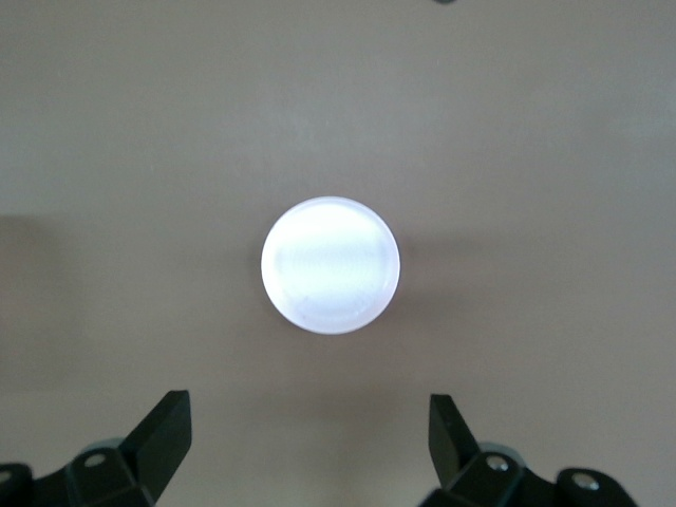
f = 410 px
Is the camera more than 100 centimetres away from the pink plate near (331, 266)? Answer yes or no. no
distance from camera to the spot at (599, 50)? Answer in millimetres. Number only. 510
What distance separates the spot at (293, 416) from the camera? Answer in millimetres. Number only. 599
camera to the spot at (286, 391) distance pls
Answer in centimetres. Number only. 59
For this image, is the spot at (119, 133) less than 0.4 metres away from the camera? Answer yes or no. no
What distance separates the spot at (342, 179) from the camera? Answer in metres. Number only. 0.54
